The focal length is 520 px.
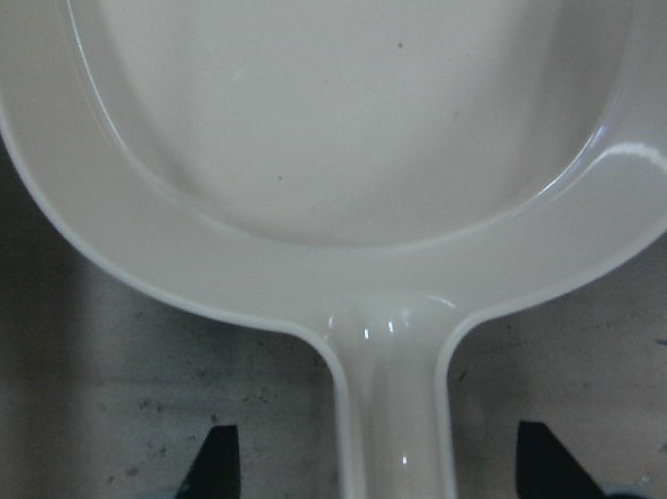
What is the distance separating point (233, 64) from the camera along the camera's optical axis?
0.631ft

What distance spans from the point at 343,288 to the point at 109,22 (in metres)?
0.130

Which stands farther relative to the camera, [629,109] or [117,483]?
[117,483]

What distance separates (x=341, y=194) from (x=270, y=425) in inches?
3.86

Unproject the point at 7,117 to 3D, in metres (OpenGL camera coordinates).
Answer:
(-0.102, 0.041, -0.163)

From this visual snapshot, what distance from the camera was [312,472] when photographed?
0.704 feet

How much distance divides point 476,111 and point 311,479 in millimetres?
160

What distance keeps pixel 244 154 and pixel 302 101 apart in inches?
1.15

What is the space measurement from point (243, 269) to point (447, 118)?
0.094 meters

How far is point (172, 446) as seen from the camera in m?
0.215

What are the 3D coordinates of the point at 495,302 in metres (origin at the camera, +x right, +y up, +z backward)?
(0.043, -0.014, -0.138)

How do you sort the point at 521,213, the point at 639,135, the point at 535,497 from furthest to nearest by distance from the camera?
the point at 521,213, the point at 639,135, the point at 535,497

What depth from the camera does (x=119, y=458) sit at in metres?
0.216

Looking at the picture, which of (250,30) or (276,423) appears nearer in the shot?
(250,30)

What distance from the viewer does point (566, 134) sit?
193mm

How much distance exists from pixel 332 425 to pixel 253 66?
14.3 cm

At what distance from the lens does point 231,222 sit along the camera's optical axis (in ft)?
0.660

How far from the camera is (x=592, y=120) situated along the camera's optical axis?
193 millimetres

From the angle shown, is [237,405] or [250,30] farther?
[237,405]

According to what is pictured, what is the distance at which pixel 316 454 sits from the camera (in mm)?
213

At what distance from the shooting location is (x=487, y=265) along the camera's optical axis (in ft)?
0.556

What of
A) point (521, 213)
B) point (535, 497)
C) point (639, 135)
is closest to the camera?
point (535, 497)

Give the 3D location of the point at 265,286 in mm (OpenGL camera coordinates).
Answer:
(-24, -13, -181)
